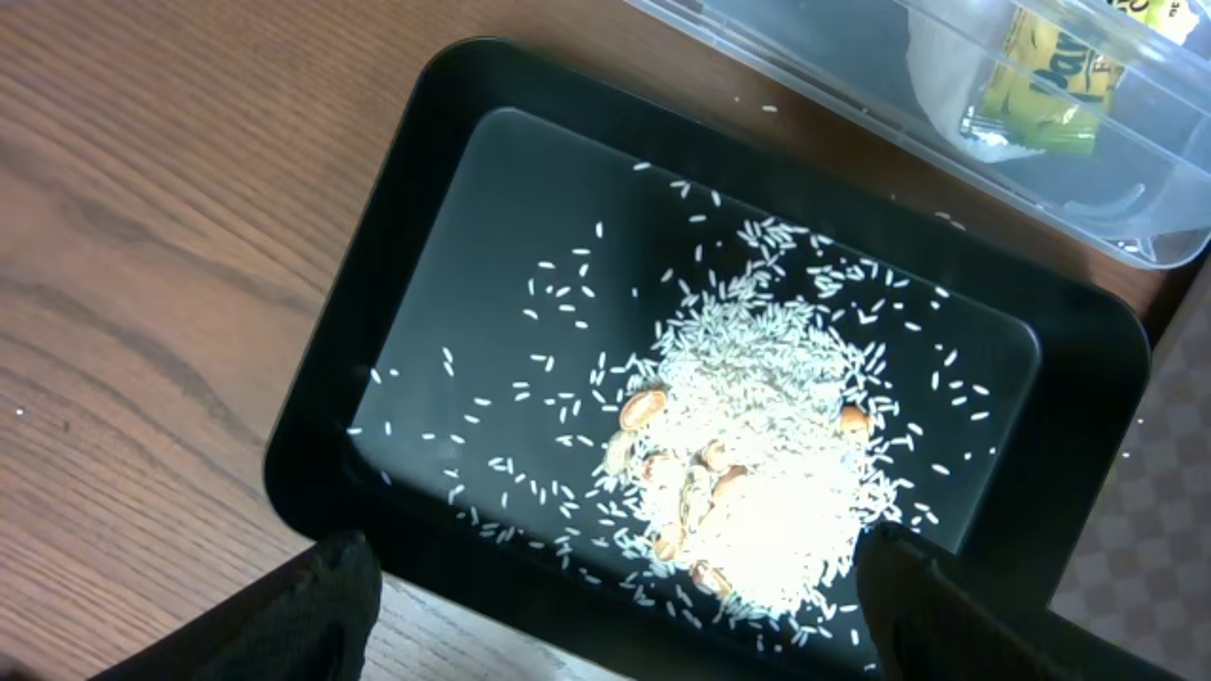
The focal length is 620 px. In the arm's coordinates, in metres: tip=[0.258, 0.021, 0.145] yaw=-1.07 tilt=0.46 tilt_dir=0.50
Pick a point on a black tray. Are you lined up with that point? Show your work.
Black tray: pixel (523, 139)
Where the gripper would land: (607, 428)
Error right in the image ≈ -0.035 m
Error up in the image ≈ 0.117 m
Image right, in the arm's axes = (cos(yaw), sin(yaw)) = (cos(-1.07), sin(-1.07)) = (0.480, -0.877)
Image up, in the arm's axes = (-sin(yaw), cos(yaw)) = (0.877, 0.480)
Move = error right × image right + error up × image up = -0.035 × (0.480, -0.877) + 0.117 × (0.877, 0.480) = (0.086, 0.087) m
Goal = tip + move = (0.258, 0.021) + (0.086, 0.087) = (0.344, 0.108) m
Distance to move = √(0.086² + 0.087²) = 0.122 m
Lined up (within 0.02 m)? 0.122 ≥ 0.02, so no
